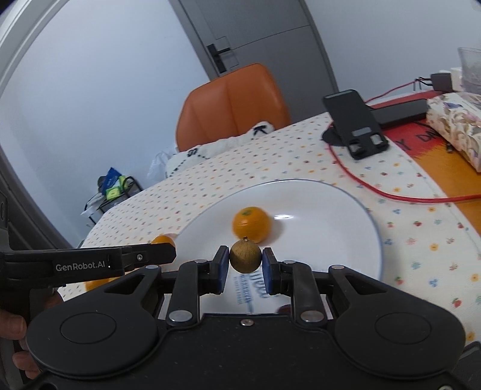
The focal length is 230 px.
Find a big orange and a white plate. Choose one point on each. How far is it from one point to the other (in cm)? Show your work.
Big orange: pixel (251, 222), depth ~ 21.7 cm
White plate: pixel (321, 228), depth ~ 20.0 cm
Difference in the image plane ~ 6.5 cm
Depth difference = 21.7 - 20.0 = 1.7 cm
Straight-line distance = sqrt(difference in the image plane**2 + depth difference**2) = sqrt(6.5**2 + 1.7**2) = 6.7 cm
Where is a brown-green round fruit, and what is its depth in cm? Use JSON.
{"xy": [246, 255], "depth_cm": 12.9}
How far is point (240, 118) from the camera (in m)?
0.775
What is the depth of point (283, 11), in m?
1.174
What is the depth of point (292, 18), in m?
1.205
